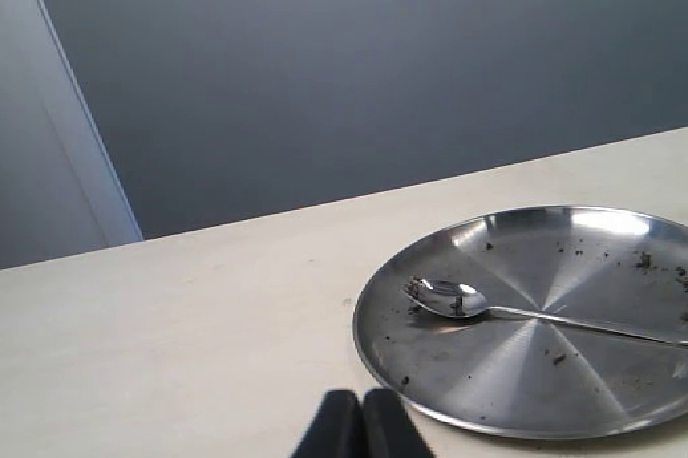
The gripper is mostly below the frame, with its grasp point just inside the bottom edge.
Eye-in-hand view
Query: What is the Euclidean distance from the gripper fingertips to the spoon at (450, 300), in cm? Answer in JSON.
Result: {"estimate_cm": 37.4}
